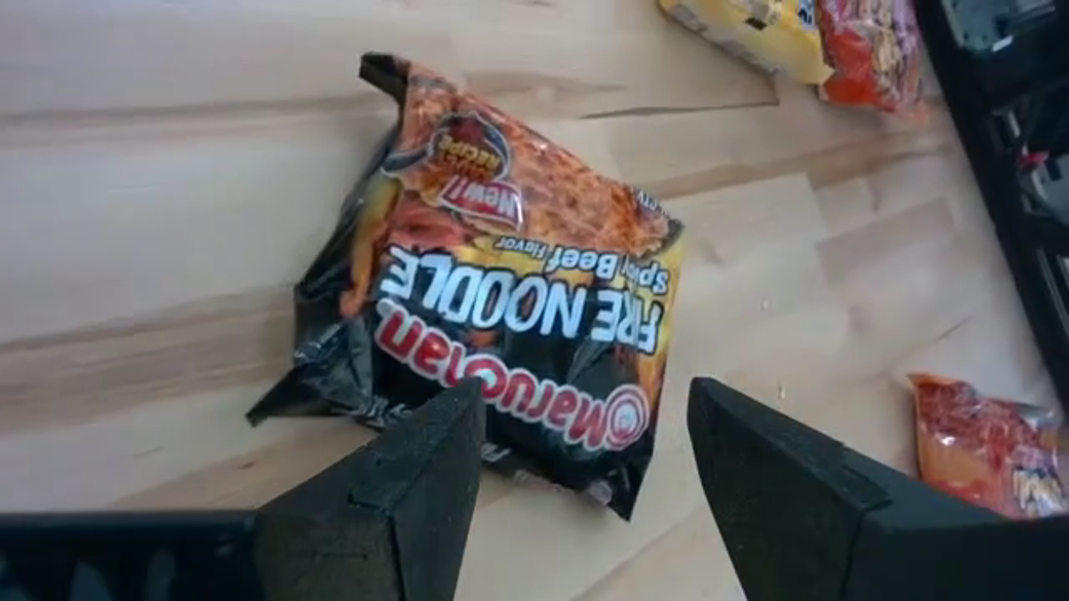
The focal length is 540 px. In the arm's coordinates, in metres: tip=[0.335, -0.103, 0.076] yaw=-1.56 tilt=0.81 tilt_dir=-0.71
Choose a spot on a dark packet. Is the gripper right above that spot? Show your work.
Dark packet: pixel (500, 341)
Where the gripper would land: (427, 410)
Gap right in the image ≈ 0.007 m
Gap up in the image ≈ 0.019 m
Image right, in the arm's axes = (cos(yaw), sin(yaw)) = (cos(-1.56), sin(-1.56)) = (0.011, -1.000)
Image up, in the arm's axes = (-sin(yaw), cos(yaw)) = (1.000, 0.011)
Move = gap right · image right + gap up · image up = 0.007 · (0.011, -1.000) + 0.019 · (1.000, 0.011) = (0.019, -0.007) m
New position = tip + move = (0.335, -0.103) + (0.019, -0.007) = (0.354, -0.110) m
Length of the move = √(0.019² + (-0.007)²) = 0.02025 m
Lined up (within 0.02 m)? 0.02025 ≥ 0.02, so no
